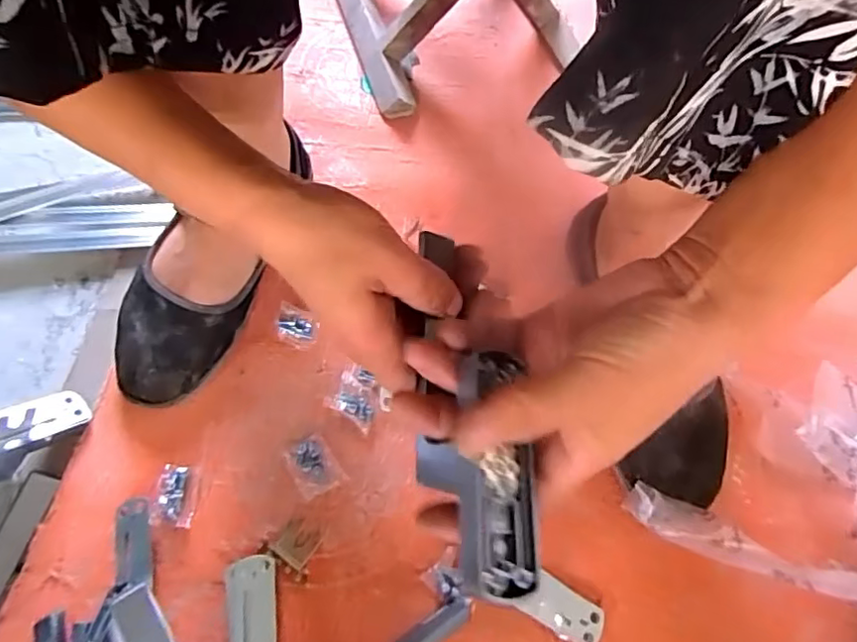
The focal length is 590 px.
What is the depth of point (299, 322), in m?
0.475
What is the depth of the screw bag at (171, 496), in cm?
40.8
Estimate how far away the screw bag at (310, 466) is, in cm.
42.2
